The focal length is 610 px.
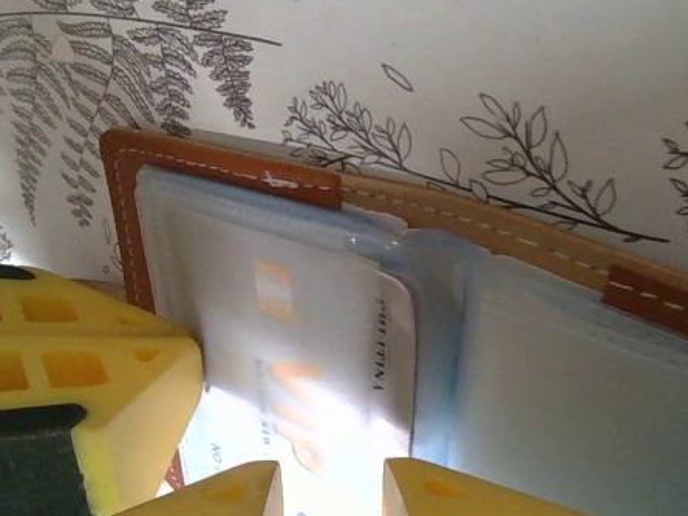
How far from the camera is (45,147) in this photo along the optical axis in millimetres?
142

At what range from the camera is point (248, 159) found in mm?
107

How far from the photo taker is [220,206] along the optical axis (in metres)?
0.109

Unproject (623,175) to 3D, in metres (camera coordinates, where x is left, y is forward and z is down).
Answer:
(-0.036, 0.078, -0.011)

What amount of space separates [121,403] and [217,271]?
3.1cm

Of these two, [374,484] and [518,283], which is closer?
[518,283]

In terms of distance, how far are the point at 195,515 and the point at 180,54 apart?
78mm

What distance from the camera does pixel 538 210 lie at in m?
0.085

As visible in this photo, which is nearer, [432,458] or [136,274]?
[432,458]

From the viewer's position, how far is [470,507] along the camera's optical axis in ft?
0.241

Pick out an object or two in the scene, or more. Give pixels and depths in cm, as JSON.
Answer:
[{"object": "silvery credit card", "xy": [322, 332], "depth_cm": 10.6}]

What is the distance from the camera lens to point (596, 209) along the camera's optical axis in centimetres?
8.1

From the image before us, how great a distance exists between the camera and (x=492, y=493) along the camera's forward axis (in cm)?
7.7

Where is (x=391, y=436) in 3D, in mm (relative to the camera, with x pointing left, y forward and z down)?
(-8, 106, 31)

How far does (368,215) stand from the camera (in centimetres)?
9.7

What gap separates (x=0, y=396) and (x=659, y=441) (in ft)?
0.311

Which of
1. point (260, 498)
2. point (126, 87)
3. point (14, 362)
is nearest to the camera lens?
point (260, 498)

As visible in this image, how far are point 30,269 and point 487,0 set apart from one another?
0.102 meters
